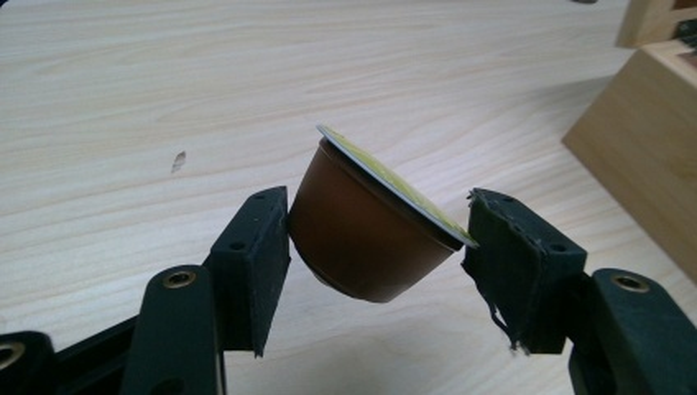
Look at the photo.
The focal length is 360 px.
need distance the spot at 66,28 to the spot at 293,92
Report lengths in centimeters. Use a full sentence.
The distance from the spot at 66,28 to the spot at 293,92 is 19.0 cm.
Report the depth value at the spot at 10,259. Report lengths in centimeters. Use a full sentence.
The spot at 10,259 has a depth from the camera of 16.7 cm.
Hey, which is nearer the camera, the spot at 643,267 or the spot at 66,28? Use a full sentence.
Of the two, the spot at 643,267 and the spot at 66,28, the one nearest the camera is the spot at 643,267.
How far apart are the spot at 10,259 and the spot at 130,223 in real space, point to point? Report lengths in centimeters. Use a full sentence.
As the crow flies, the spot at 10,259 to the spot at 130,223 is 5.2 cm.
